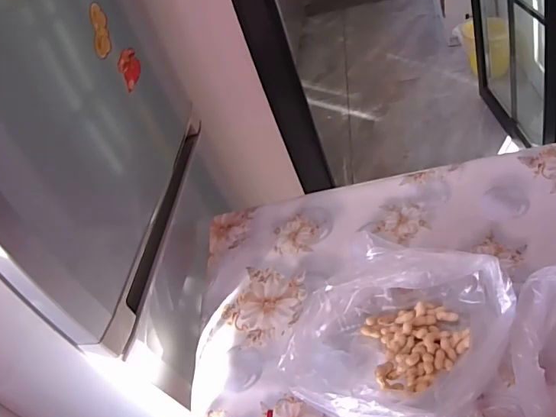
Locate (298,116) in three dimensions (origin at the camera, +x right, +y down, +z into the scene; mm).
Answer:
(41, -202, 1021)

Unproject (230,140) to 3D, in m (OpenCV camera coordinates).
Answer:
(-0.113, -0.154, 1.070)

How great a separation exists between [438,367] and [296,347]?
15.4 centimetres

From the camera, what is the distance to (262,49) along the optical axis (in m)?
0.92

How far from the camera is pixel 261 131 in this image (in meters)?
1.05

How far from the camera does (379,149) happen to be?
1.72 meters

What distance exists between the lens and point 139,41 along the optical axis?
898mm

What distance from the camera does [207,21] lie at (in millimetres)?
884

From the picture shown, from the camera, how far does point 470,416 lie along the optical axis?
16.05 inches

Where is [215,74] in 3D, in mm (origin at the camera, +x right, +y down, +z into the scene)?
(-140, -278, 962)

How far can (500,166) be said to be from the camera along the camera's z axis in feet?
2.20

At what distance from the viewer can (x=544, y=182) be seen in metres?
0.62

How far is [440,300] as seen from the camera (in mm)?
547

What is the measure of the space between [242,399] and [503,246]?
398 millimetres
